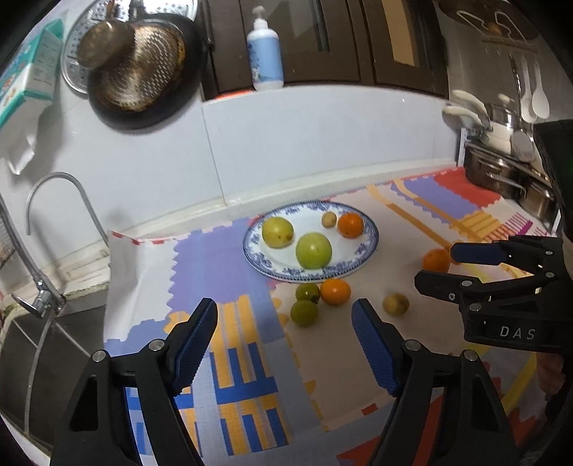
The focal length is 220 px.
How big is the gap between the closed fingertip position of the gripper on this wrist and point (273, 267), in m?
0.172

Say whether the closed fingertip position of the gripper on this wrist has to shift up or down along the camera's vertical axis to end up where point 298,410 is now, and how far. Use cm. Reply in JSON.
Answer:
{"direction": "down", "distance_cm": 11.4}

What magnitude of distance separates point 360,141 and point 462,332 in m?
0.413

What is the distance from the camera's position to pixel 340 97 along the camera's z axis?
0.361 meters

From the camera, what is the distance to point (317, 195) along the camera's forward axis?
0.454 m

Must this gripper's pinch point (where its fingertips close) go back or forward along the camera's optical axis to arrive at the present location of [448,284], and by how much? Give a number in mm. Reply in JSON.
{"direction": "back", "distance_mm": 23}

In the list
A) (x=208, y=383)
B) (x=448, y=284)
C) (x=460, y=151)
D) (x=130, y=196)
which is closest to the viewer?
(x=448, y=284)

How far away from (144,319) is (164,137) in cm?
30.2

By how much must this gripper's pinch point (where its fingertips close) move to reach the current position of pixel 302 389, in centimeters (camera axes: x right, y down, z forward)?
(1.7, 10.1, 4.1)

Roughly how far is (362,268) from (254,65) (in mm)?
394

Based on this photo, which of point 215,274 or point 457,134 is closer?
point 215,274

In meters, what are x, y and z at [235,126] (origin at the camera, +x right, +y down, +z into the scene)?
(-0.086, -0.208, 0.346)

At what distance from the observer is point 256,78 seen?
320 millimetres

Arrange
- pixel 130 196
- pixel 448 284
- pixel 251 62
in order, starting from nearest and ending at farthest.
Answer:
pixel 448 284 → pixel 251 62 → pixel 130 196

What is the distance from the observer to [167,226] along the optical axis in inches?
15.45

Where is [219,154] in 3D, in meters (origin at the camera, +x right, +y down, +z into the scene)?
(-0.117, -0.162, 0.367)

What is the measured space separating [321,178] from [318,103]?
0.161 m

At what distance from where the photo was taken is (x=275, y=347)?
0.215 metres

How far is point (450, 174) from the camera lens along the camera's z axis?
19.82 inches

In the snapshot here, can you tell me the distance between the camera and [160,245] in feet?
1.259

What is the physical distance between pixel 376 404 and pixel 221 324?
192mm

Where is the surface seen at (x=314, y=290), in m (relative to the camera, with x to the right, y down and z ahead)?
(0.034, 0.053, 0.244)

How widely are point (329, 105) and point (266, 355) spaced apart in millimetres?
432

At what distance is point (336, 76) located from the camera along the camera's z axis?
38.9 centimetres

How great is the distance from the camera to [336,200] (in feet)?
1.465

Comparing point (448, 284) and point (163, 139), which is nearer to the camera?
point (448, 284)
